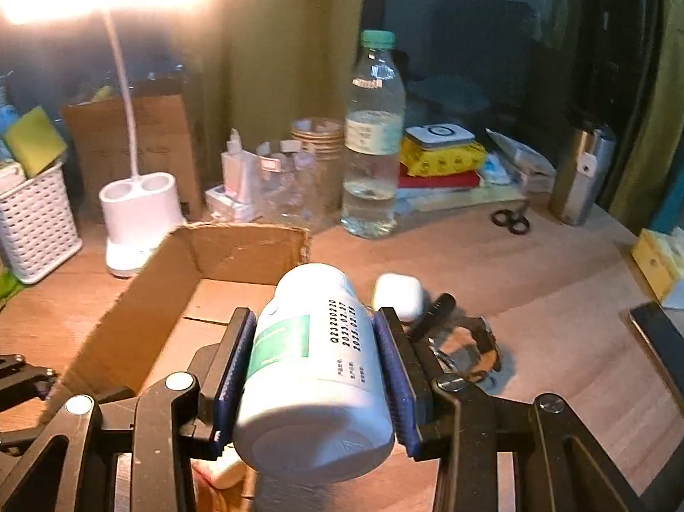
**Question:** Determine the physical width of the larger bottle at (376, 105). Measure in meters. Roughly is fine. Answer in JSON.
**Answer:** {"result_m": 0.06}

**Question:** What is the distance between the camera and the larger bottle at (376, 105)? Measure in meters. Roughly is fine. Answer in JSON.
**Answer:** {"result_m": 0.33}

